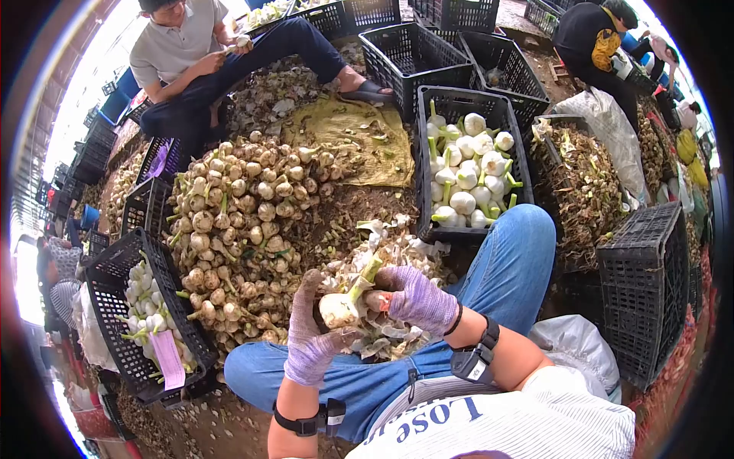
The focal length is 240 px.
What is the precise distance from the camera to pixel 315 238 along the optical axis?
2.541 ft

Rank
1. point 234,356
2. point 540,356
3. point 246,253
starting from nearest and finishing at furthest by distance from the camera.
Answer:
point 540,356, point 234,356, point 246,253

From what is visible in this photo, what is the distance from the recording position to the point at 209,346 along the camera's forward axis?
1.878ft

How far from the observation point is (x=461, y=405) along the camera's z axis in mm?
200

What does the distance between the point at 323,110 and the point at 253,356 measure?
0.968 meters

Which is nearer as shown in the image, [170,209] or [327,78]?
[170,209]

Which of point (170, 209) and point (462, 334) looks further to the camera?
point (170, 209)

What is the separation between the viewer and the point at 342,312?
0.262 metres

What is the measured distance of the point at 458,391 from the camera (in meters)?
0.296

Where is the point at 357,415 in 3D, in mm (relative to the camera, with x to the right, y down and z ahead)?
(-23, 334, 343)

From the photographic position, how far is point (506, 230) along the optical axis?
38.1 centimetres

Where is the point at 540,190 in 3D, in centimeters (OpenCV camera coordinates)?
(55.2, -14.7, 60.2)

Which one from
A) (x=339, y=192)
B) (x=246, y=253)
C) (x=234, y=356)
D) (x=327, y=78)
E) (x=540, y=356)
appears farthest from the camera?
(x=327, y=78)

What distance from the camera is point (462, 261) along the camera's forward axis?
717mm

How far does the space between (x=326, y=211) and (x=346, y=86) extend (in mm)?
571

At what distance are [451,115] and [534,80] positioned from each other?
49.2 centimetres

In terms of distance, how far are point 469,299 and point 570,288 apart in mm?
558

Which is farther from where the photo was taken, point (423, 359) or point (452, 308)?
point (423, 359)

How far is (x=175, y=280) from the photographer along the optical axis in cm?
57.6

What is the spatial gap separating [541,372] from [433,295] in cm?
20.0

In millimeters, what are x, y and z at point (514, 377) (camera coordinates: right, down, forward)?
(204, 199, 238)

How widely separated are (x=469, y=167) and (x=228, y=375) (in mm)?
752

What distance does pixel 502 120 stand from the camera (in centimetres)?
61.4
